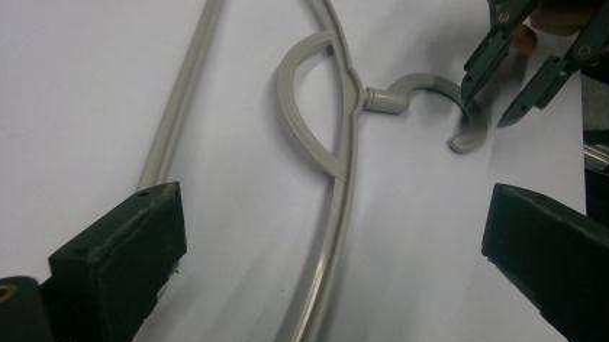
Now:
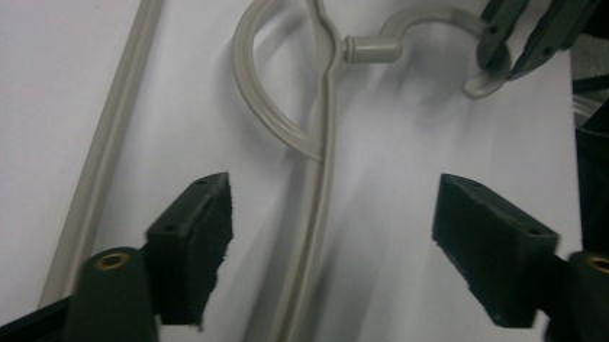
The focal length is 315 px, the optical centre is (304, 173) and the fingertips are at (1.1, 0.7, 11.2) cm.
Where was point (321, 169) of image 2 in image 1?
[346, 188]
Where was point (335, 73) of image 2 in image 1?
[358, 114]
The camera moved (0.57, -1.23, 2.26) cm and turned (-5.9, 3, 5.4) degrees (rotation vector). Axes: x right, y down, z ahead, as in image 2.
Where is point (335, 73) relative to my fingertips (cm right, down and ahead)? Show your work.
In image 1: (358, 114)
Lens distortion: small
Corrected for the turn = (358, 114) rotated by (5.9, -3, -5.4) degrees = (335, 76)
Shift in y = 76 - 73 = 3 px, too small to triangulate
Depth by eye: about 16.6 cm
Right of the camera = (x - centre x) * depth / focal length = (335 - 304) * 16.6 / 315 = 1.6 cm
Down from the camera = (y - centre y) * depth / focal length = (73 - 173) * 16.6 / 315 = -5.3 cm
From the fingertips = (right, down, depth) - fingertips = (1.6, -5.3, 16.6) - (1.1, 0.7, 11.2) = (0.5, -6.0, 5.4) cm
Between the fingers? no
